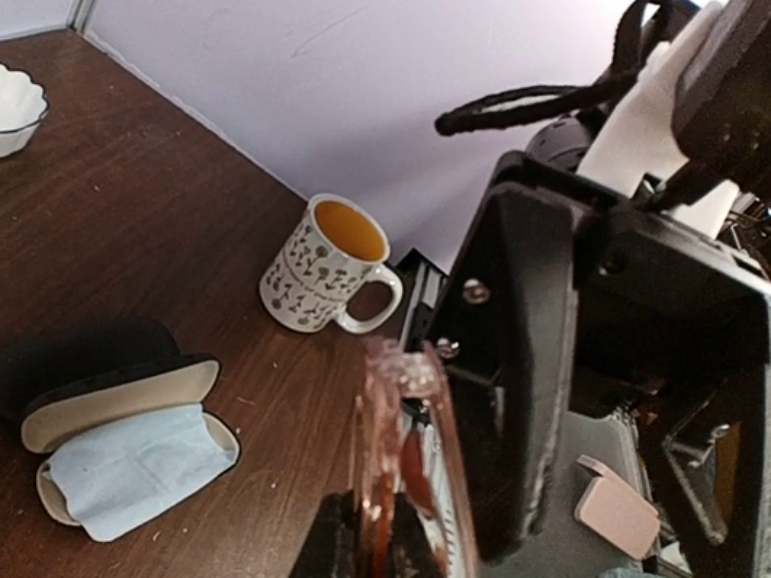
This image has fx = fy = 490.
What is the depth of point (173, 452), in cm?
32.2
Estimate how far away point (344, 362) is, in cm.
52.5
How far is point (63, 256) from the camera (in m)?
0.39
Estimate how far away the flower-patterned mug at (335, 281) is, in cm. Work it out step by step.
Actual span: about 13.5 cm
Edges: (305, 331), (374, 221)
Span in pixels = sqrt((374 - 305)^2 + (331 - 221)^2) = 130 px
Depth = focal length * actual span / span in pixels = 490 * 13.5 / 130 = 50.9 cm
